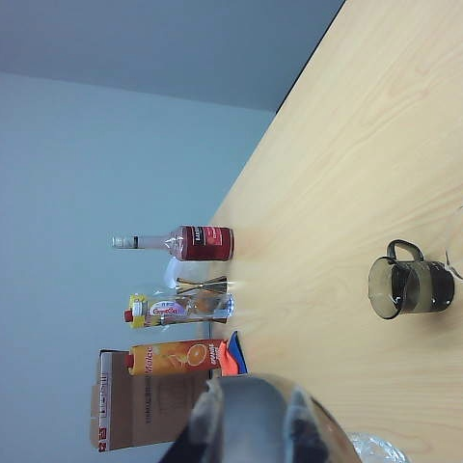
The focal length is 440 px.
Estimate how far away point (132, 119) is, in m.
2.533
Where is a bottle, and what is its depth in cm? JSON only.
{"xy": [190, 243], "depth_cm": 110.4}
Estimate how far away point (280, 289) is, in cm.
83.1
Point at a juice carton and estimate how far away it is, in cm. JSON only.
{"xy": [172, 358], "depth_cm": 115.0}
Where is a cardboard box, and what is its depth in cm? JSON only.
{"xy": [108, 414], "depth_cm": 117.3}
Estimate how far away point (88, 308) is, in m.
2.099
